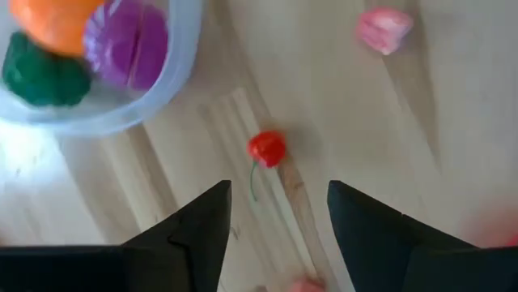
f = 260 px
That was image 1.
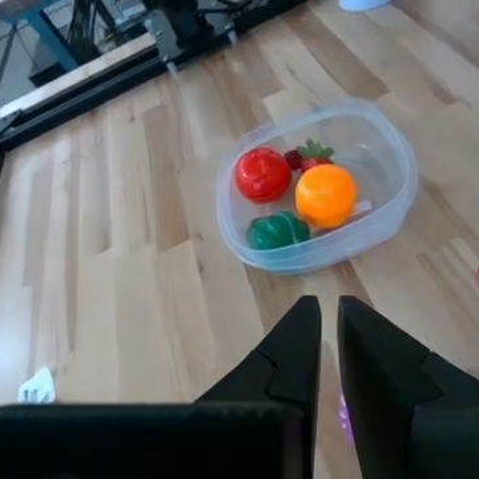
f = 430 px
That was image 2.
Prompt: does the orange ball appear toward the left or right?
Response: right

